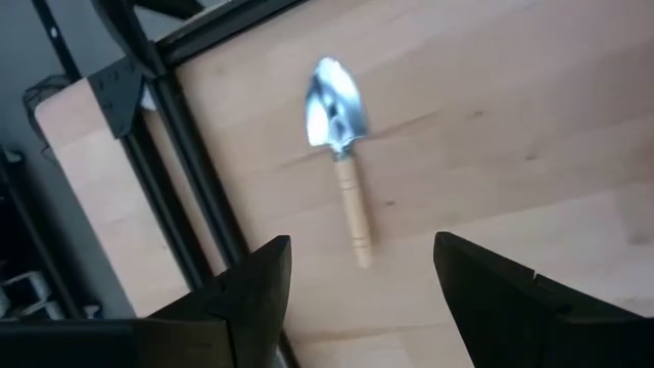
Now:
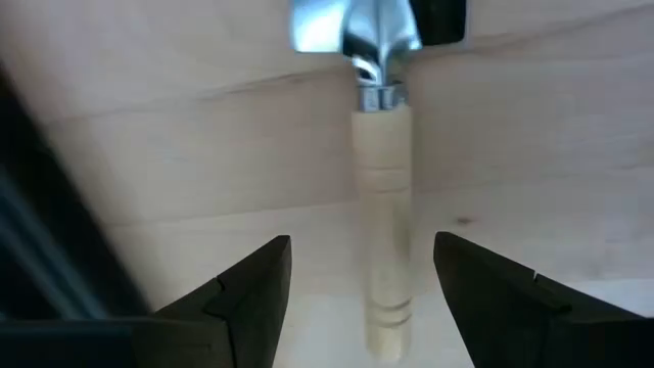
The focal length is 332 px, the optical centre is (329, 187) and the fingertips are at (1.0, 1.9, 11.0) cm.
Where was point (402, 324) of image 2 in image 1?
[366, 247]
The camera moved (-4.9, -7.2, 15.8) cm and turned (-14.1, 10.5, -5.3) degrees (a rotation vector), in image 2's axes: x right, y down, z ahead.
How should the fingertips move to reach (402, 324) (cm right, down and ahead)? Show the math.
Match in image 1: (366, 247)
Lens distortion: small
Corrected for the turn = (366, 247) rotated by (14.1, -10.5, 5.3) degrees = (303, 165)
Parallax in y = 165 - 324 = -159 px
Pixels from centre = 165 - 187 = -22 px
Depth = (focal length · move down - pixels from centre · move ahead) / parallax = (332 · (-7.2) - (-22) · 15.8) / (-159) = (-2390.4 - (-347.6)) / (-159) = -2042.8 / (-159) = 12.8 cm
Right of the camera = (x - centre x) · depth / focal length = (402 - 329) · 12.8 / 332 = 2.8 cm
Down from the camera = (y - centre y) · depth / focal length = (324 - 187) · 12.8 / 332 = 5.3 cm
Offset = (right, down, depth) - fingertips = (2.8, 5.3, 12.8) - (1.0, 1.9, 11.0) = (1.8, 3.4, 1.8) cm
Would closing now pinch that exact spot? no
